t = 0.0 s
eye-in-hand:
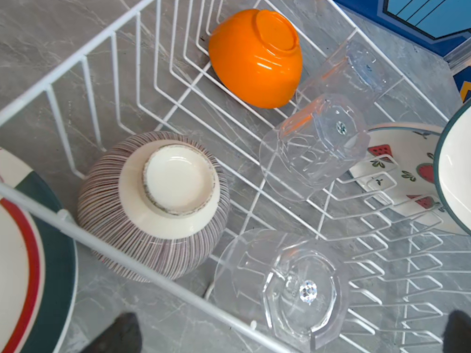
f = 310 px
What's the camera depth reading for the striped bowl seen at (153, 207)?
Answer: 8.7 inches
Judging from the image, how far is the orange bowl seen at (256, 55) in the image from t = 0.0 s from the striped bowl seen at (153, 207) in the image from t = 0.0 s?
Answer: 7.1 inches
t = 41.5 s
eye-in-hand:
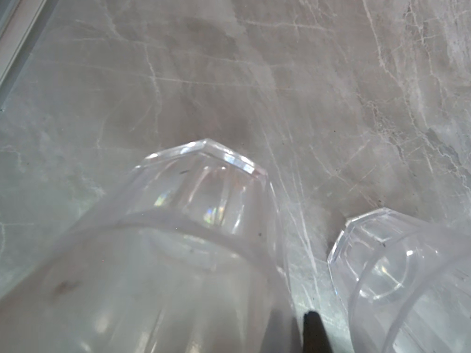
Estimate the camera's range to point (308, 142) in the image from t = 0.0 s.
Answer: 10.8 inches
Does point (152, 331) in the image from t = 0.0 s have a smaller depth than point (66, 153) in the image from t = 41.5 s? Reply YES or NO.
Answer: NO
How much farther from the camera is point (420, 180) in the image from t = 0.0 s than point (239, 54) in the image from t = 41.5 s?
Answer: 6.5 inches
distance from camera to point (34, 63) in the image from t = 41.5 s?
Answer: 7.0 inches
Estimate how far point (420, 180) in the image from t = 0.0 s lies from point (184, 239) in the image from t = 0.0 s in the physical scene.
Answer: 11.0 inches
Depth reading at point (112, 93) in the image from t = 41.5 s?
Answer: 7.0 inches
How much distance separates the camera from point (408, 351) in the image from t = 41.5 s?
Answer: 7.9 inches
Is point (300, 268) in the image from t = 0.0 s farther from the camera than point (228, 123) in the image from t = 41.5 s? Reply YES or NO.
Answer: YES
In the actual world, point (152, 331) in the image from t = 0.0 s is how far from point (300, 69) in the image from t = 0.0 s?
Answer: 10.8 inches
